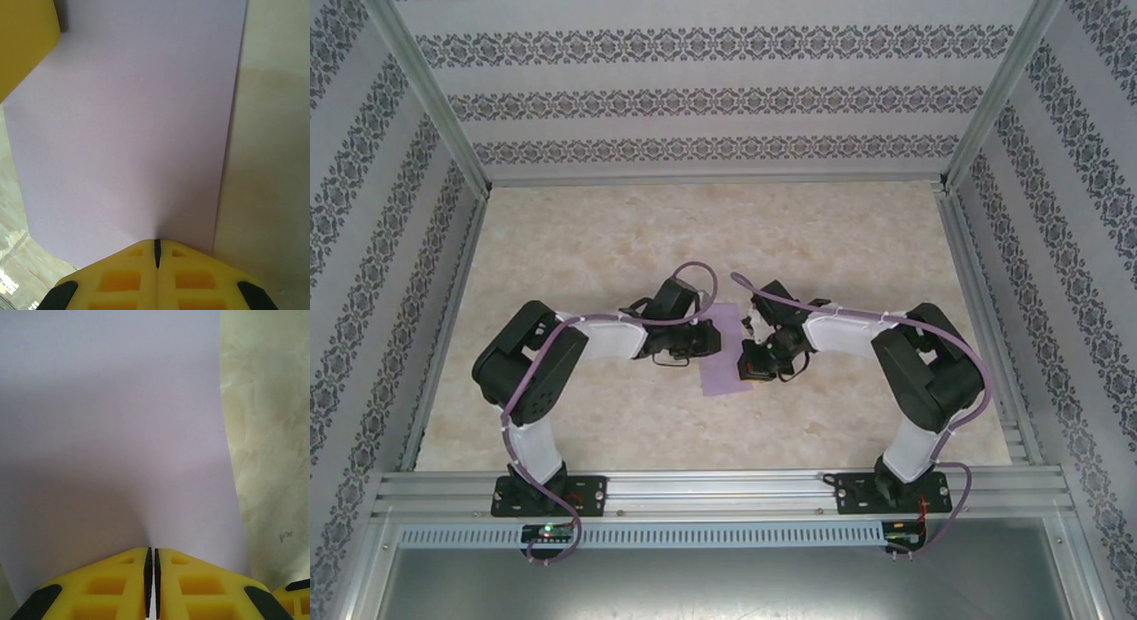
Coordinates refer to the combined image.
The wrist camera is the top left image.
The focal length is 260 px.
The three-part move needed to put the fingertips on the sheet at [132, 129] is 1 centimetre to the left, 5 centimetres up and 1 centimetre forward.
